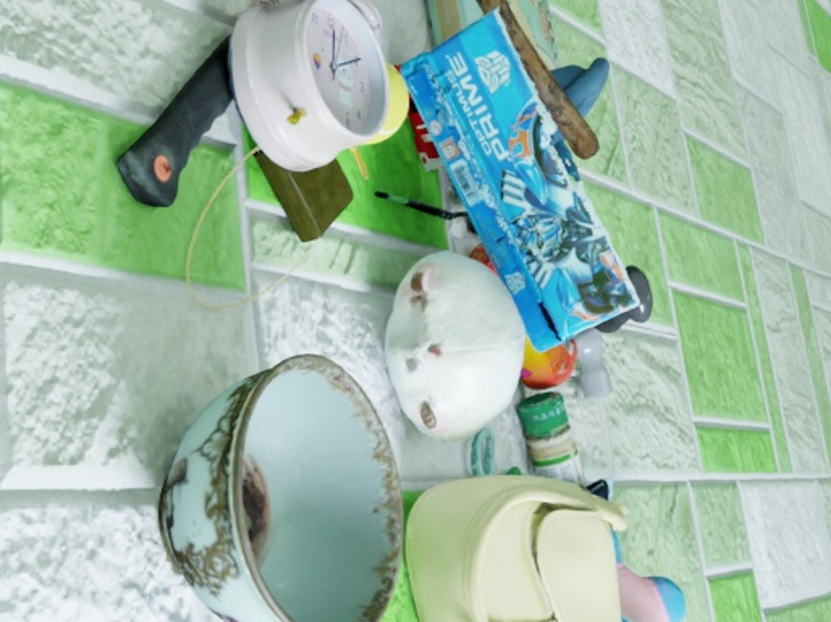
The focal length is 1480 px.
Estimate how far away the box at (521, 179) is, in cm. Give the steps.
Opposite edges: (447, 41), (595, 329)
True size across the view: about 24.7 cm
Size in pixels = sqrt((595 - 447)^2 + (329 - 41)^2) = 324 px
Distance from the camera = focal length * true size / size in pixels = 1480 * 24.7 / 324 = 112.8 cm
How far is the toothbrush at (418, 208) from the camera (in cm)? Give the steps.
Opposite edges: (373, 192), (474, 229)
True size across the view: about 8.8 cm
Size in pixels = sqrt((474 - 373)^2 + (229 - 192)^2) = 108 px
Distance from the camera = focal length * true size / size in pixels = 1480 * 8.8 / 108 = 120.6 cm
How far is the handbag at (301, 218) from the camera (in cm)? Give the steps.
Opposite edges: (334, 159), (214, 310)
True size across the view: about 12.7 cm
Size in pixels = sqrt((334 - 214)^2 + (310 - 159)^2) = 193 px
Distance from the camera = focal length * true size / size in pixels = 1480 * 12.7 / 193 = 97.4 cm
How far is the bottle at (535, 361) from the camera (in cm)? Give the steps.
Opposite edges: (479, 243), (539, 390)
True size across the view: about 13.5 cm
Size in pixels = sqrt((539 - 479)^2 + (390 - 243)^2) = 159 px
Distance from the camera = focal length * true size / size in pixels = 1480 * 13.5 / 159 = 125.7 cm
